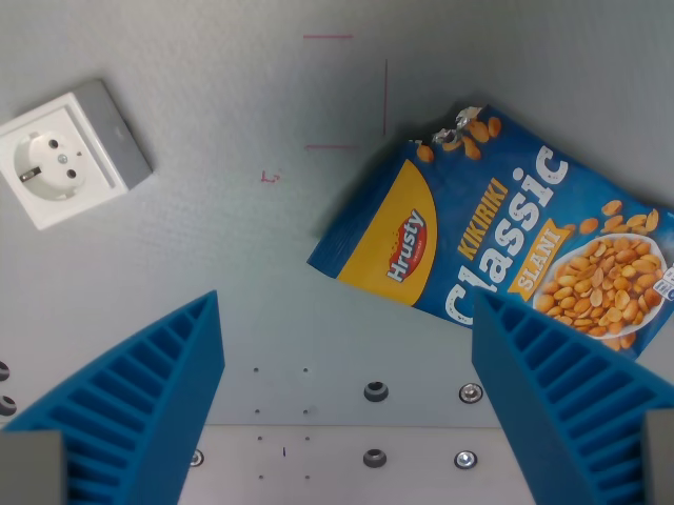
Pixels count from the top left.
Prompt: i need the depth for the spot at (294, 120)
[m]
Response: That's 0.402 m.

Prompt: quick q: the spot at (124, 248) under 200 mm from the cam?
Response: No

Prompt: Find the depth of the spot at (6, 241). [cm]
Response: Its depth is about 43.3 cm.

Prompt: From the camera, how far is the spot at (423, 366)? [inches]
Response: Looks like 18.9 in.

